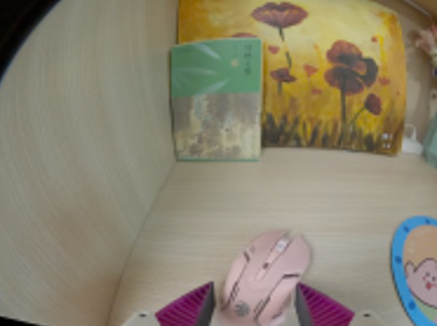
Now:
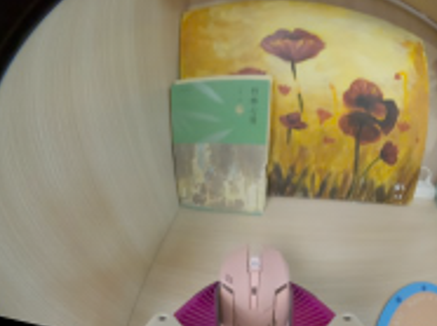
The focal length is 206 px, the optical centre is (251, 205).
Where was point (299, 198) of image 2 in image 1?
[293, 147]
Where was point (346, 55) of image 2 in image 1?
[327, 22]
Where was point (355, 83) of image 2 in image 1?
[337, 43]
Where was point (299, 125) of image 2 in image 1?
[288, 78]
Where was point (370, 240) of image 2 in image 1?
[366, 179]
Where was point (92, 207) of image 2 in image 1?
[98, 131]
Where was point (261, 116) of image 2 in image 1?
[255, 67]
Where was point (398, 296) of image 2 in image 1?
[405, 226]
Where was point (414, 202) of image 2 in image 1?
[403, 156]
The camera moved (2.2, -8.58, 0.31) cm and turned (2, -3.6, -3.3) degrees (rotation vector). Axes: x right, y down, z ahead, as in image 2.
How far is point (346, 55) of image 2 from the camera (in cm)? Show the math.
Same point in image 1: (327, 22)
Lens distortion: too large to triangulate
Depth by eye ≈ 25.0 cm
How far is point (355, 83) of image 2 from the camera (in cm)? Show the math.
Same point in image 1: (337, 43)
Lens distortion: too large to triangulate
Depth by eye ≈ 27.3 cm
